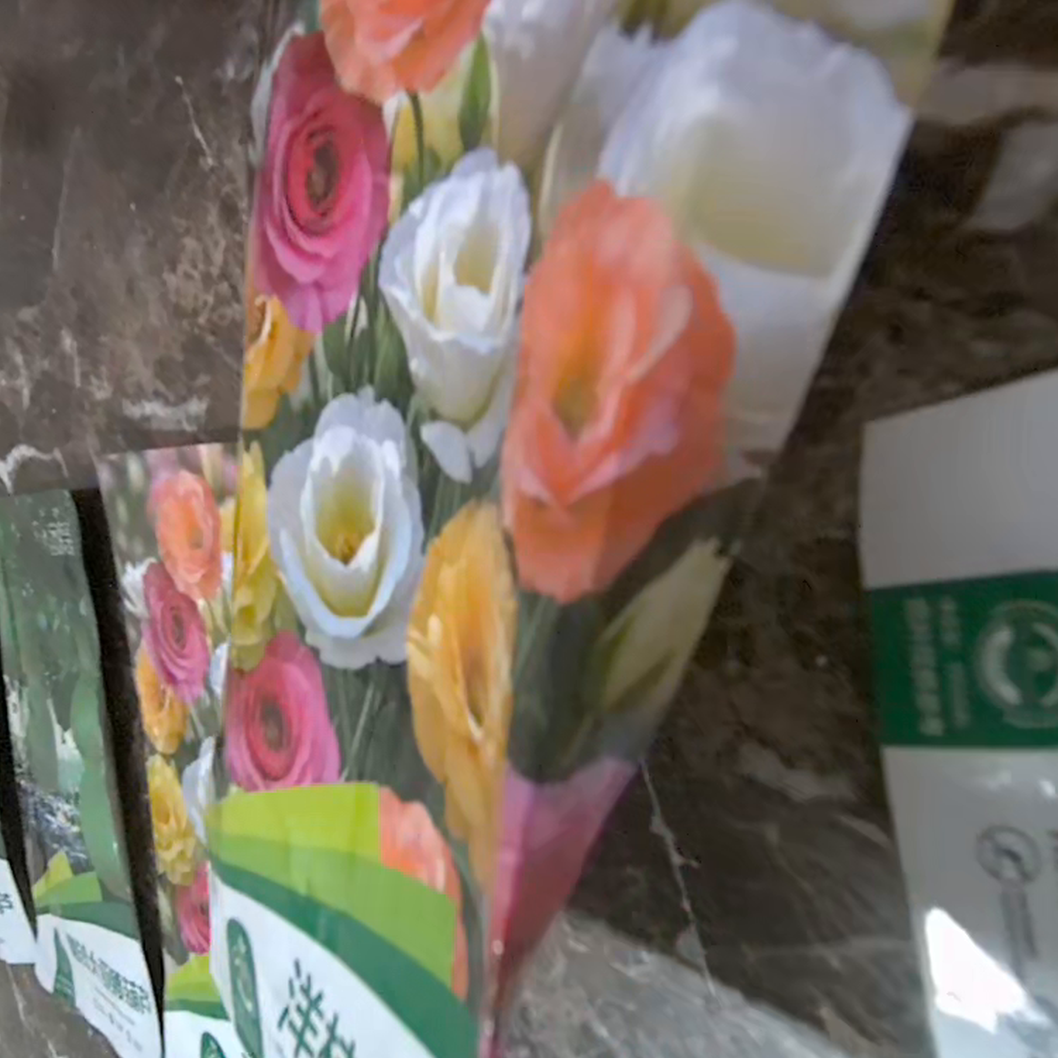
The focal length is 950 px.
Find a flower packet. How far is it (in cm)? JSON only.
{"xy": [44, 604], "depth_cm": 31.0}
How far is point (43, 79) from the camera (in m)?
0.266
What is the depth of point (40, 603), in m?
0.313
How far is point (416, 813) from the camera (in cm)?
10.9
